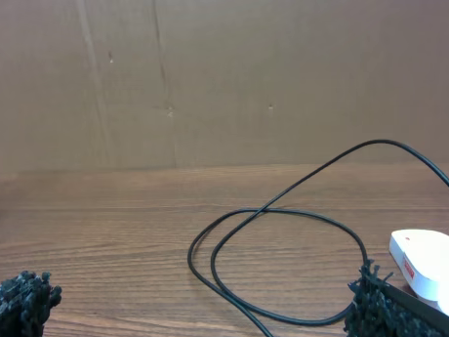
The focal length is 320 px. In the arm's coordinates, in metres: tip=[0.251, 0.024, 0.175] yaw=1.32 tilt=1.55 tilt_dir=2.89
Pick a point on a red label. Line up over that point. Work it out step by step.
Red label: pixel (406, 264)
Where the gripper would land: below the image
Error right in the image: about 0.177 m
Error up in the image: about 0.163 m
Image right, in the arm's axes = (cos(yaw), sin(yaw)) = (cos(1.32), sin(1.32)) = (0.248, 0.969)
Image up, in the arm's axes = (-sin(yaw), cos(yaw)) = (-0.969, 0.248)
Move = error right * image right + error up * image up = 0.177 * (0.248, 0.969) + 0.163 * (-0.969, 0.248) = (-0.114, 0.212) m
Target = tip + move = (0.251, 0.024) + (-0.114, 0.212) = (0.137, 0.236) m
Length of the move = sqrt((-0.114)^2 + 0.212^2) = 0.241 m
Lined up before the move (within 0.02 m)? 0.241 >= 0.02, so no
